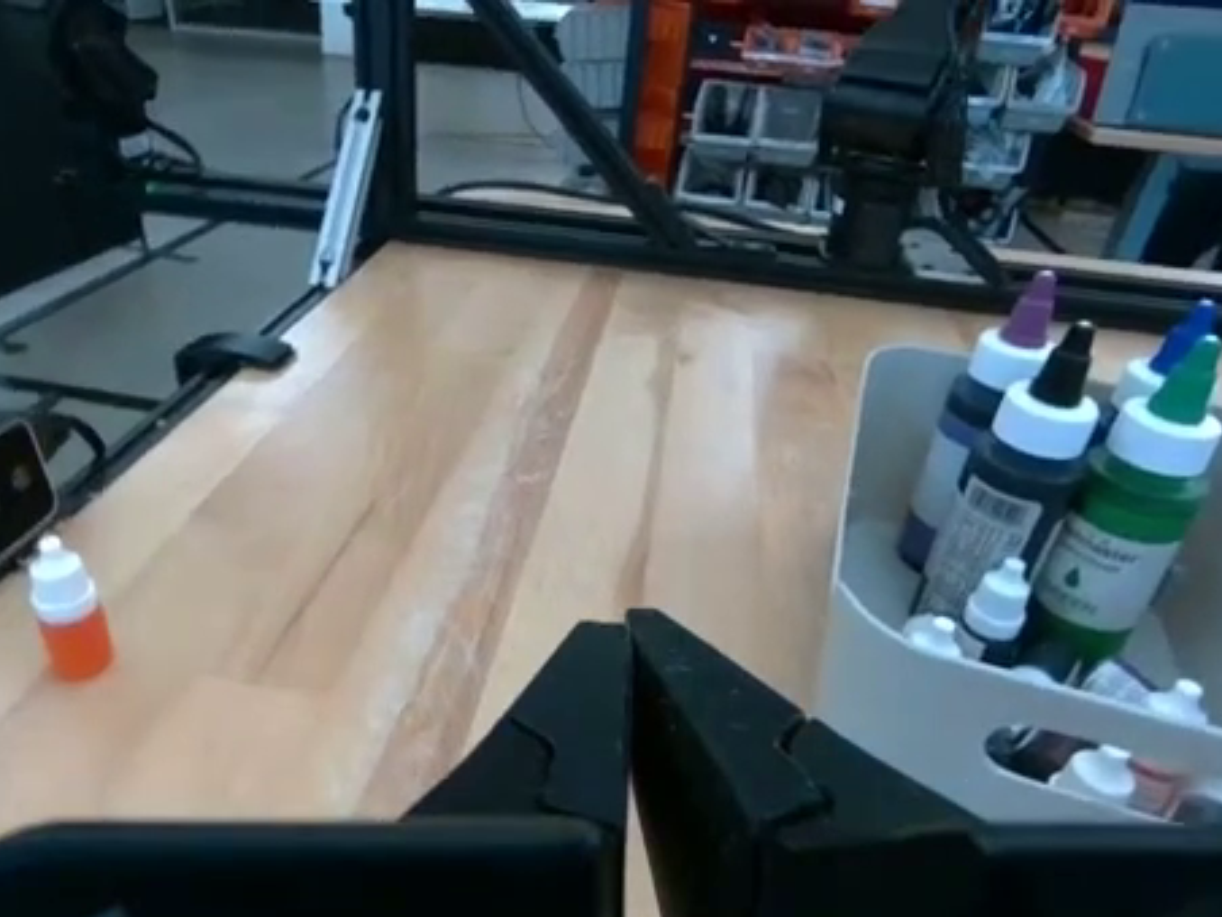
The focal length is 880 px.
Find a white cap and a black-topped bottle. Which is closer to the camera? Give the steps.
White cap: at (1096, 774), depth ≈ 19.9 cm
Black-topped bottle: at (1025, 472), depth ≈ 27.6 cm
Comparison: 19.9 < 27.6
Answer: white cap
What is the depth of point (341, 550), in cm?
34.7
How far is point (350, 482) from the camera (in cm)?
38.9
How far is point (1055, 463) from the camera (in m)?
0.273
